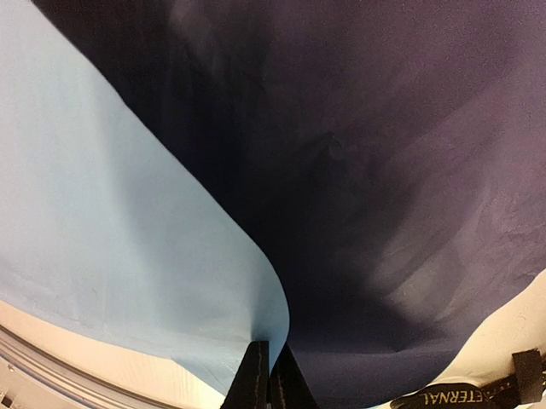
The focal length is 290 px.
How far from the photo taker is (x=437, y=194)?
0.329ft

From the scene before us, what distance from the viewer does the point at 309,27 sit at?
79mm

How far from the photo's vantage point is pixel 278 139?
98 millimetres

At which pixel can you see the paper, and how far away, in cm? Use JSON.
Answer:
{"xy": [128, 239], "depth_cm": 12.4}

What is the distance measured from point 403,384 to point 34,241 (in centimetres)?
24.7

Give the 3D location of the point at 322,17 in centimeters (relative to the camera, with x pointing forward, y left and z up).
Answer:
(7.7, -1.7, 5.8)

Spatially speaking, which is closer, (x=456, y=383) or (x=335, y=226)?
(x=335, y=226)

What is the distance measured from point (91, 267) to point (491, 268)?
0.204 metres

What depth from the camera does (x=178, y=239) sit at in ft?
0.396

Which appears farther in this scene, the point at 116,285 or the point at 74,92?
the point at 116,285

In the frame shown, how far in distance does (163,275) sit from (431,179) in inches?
4.84

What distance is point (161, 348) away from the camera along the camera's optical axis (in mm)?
162

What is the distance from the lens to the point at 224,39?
3.29 inches

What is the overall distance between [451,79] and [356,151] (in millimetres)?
44

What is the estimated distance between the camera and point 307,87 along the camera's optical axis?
8.9 cm

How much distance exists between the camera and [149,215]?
0.116 meters

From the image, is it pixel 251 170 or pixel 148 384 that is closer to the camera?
pixel 251 170

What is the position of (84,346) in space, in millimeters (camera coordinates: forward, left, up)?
(184, 144, -112)
